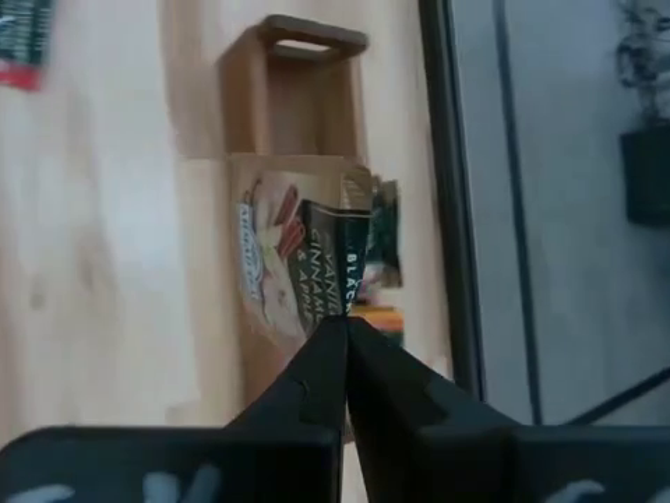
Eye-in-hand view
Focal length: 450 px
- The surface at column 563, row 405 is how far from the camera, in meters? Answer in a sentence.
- The range from the camera to the surface at column 563, row 405 is 2.045 meters.
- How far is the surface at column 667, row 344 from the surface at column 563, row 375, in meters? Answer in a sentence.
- The surface at column 667, row 344 and the surface at column 563, row 375 are 1.039 meters apart.
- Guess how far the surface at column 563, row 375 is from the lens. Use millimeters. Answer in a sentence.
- Measured from the camera, the surface at column 563, row 375 is 2052 millimeters away.
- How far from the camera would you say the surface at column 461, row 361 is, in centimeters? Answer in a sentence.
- The surface at column 461, row 361 has a depth from the camera of 40.5 centimeters.
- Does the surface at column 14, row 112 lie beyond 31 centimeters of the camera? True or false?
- False
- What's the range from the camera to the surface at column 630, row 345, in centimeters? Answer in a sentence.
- Seen from the camera, the surface at column 630, row 345 lies at a depth of 240.3 centimeters.
